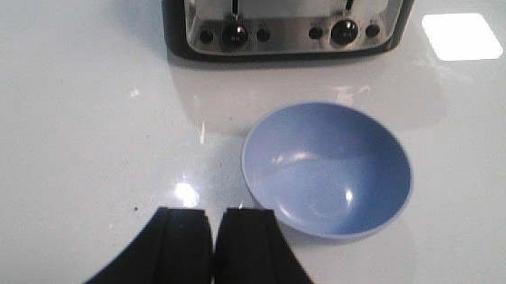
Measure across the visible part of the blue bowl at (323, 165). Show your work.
Physical span ≈ 13.2 cm
Opposite edges: (243, 149), (409, 190)
Span in pixels = sqrt((409 - 243)^2 + (190 - 149)^2) = 171 px
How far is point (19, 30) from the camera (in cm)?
55.5
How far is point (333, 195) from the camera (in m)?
0.397
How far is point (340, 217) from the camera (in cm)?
38.4
